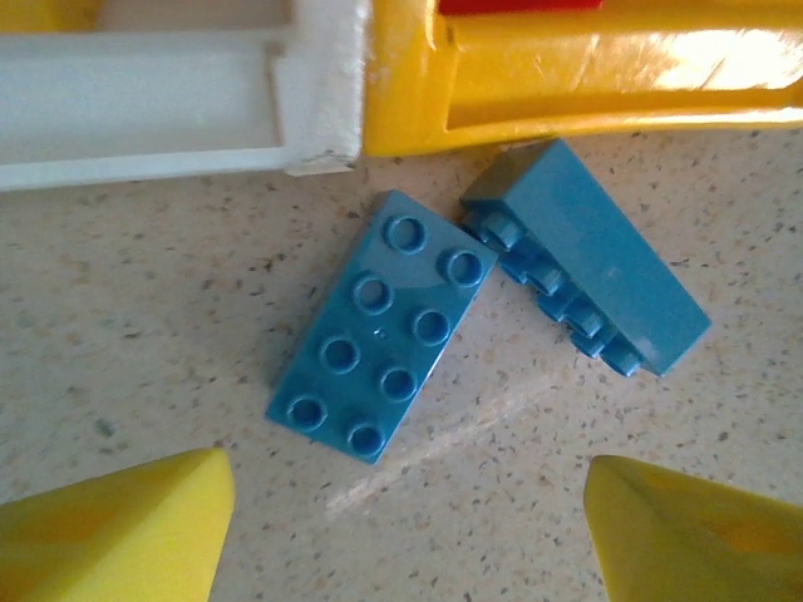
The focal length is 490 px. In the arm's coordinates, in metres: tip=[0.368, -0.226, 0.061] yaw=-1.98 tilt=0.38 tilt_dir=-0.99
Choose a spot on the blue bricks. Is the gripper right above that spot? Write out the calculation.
Blue bricks: pixel (377, 339)
Where the gripper would land: (383, 420)
Offset right in the image ≈ -0.002 m
Offset up in the image ≈ 0.021 m
Image right, in the arm's axes = (cos(yaw), sin(yaw)) = (cos(-1.98), sin(-1.98)) = (-0.398, -0.917)
Image up, in the arm's axes = (-sin(yaw), cos(yaw)) = (0.917, -0.398)
Move = offset right × image right + offset up × image up = -0.002 × (-0.398, -0.917) + 0.021 × (0.917, -0.398) = (0.020, -0.007) m
New position = tip + move = (0.368, -0.226) + (0.020, -0.007) = (0.388, -0.233) m
Length of the move = √(0.020² + (-0.007)²) = 0.021 m
Lined up (within 0.02 m)? 0.021 ≥ 0.02, so no
